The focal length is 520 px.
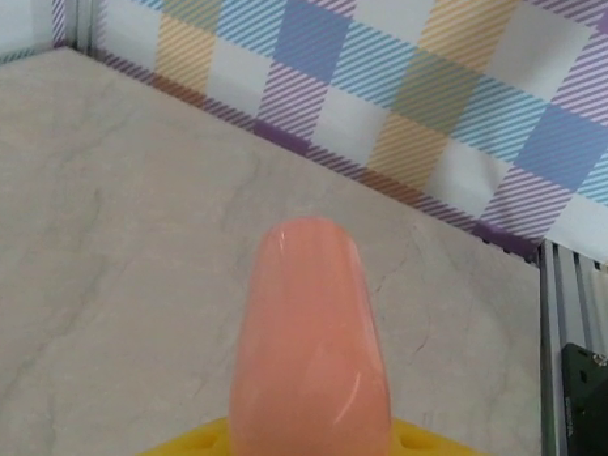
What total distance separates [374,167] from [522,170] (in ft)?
0.645

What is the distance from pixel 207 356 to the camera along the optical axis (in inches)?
15.16

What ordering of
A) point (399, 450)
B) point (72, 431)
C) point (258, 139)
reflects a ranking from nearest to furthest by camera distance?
point (399, 450) → point (72, 431) → point (258, 139)

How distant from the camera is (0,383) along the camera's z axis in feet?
1.052

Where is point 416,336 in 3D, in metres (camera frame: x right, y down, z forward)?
(0.104, 0.100, 0.469)

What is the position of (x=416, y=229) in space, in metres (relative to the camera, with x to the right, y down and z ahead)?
(0.136, 0.002, 0.622)

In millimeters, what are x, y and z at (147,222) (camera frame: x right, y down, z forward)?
(-149, -5, 488)

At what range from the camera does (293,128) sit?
2.483 ft

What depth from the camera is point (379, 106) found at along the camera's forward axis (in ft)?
2.291

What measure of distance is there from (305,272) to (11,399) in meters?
0.314

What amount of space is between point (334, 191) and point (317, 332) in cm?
57.4

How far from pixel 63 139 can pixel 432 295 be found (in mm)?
425

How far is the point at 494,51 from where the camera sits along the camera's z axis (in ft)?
2.032

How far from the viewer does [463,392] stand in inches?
16.97

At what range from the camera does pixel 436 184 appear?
72.0cm

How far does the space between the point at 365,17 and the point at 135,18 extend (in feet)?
1.128

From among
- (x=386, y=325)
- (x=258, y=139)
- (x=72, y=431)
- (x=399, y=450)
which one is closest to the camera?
(x=399, y=450)

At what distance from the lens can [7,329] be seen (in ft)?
1.157

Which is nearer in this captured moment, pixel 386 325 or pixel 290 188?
pixel 386 325

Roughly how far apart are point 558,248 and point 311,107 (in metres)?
0.390

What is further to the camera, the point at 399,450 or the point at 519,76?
the point at 519,76

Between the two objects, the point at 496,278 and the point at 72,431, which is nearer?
the point at 72,431

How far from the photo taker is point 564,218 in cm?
68.0
